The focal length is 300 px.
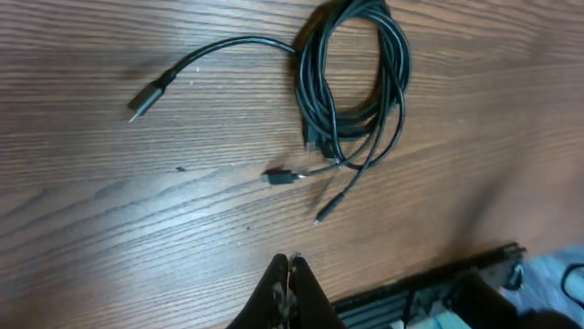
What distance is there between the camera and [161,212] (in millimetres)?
243

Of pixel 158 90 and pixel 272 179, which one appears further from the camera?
pixel 272 179

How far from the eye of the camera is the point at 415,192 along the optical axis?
35.3cm

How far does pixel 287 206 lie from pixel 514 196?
1.222 ft

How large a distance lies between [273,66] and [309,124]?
55 millimetres

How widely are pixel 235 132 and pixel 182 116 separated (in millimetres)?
42

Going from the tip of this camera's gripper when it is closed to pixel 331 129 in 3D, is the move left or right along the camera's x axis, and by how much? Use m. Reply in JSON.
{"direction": "right", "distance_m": 0.032}

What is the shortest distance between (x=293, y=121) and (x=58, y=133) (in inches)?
6.62

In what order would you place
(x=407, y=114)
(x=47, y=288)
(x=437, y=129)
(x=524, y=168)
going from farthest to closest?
(x=524, y=168) > (x=437, y=129) > (x=407, y=114) > (x=47, y=288)

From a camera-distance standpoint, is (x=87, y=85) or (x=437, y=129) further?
(x=437, y=129)

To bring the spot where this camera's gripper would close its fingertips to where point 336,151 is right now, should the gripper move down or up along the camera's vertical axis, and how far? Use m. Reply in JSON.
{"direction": "up", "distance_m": 0.045}

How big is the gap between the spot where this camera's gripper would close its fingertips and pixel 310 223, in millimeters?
217

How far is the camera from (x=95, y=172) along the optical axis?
0.696 ft

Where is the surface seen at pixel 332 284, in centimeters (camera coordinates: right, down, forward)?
(4.9, 14.6, 36.3)

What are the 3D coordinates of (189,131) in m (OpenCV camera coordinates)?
(-0.079, -0.026, 0.226)

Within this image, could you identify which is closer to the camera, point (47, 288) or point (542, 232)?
point (47, 288)

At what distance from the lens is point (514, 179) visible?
42.4 centimetres

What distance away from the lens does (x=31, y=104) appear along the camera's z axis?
18.3 cm

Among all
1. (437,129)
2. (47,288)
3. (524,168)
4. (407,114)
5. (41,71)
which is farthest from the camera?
(524,168)

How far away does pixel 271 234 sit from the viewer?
296 mm

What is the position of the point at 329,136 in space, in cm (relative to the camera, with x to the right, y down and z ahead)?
(3.0, -2.3, 24.3)

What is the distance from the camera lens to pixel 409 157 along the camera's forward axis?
0.33 meters

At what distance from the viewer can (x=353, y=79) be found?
26.1 cm

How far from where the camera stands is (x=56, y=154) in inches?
7.82

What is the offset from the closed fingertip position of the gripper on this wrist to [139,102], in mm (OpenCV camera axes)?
(-94, -72, 87)

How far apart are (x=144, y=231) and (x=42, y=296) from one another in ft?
0.30

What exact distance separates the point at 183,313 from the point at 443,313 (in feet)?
1.26
